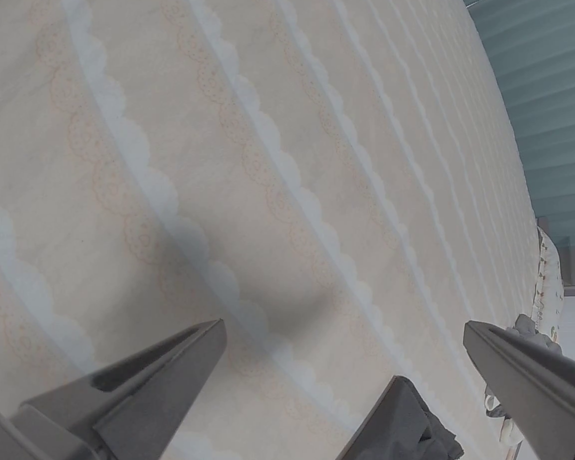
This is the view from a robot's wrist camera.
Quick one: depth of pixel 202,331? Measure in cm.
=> 9.3 centimetres
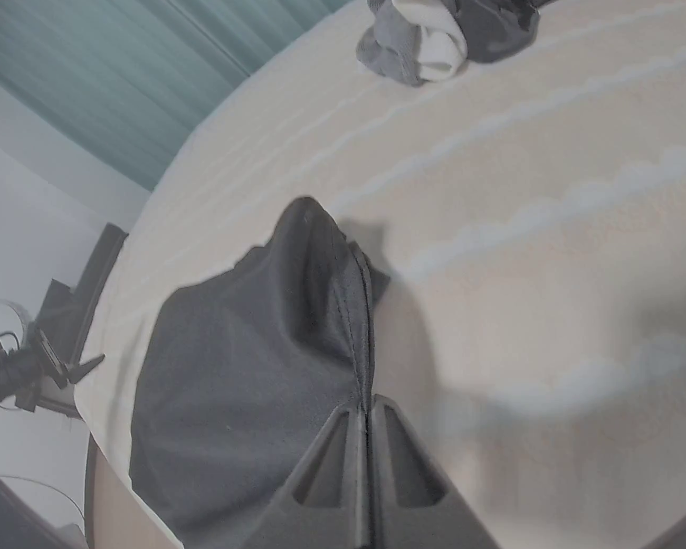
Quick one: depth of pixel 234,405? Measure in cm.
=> 15.1 centimetres
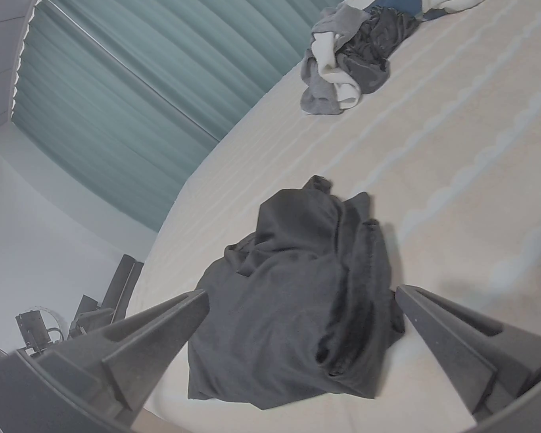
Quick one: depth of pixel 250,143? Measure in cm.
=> 68.5 centimetres
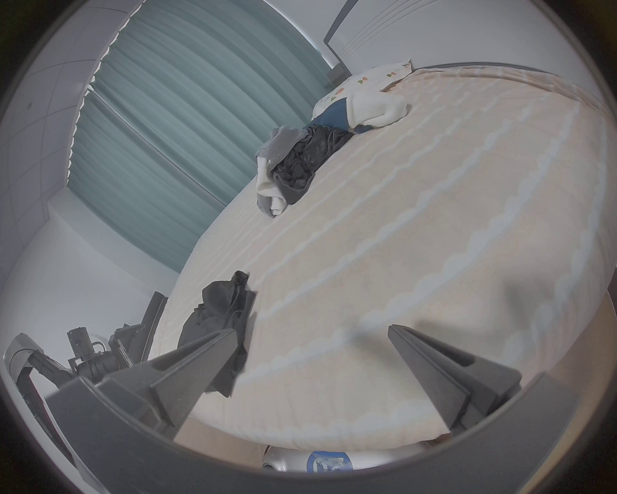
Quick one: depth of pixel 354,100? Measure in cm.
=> 29.7 centimetres
